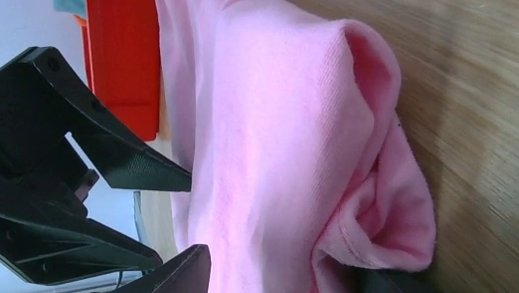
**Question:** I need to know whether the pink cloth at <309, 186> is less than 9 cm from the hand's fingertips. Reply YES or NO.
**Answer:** YES

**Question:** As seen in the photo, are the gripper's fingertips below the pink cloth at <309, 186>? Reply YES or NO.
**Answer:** YES

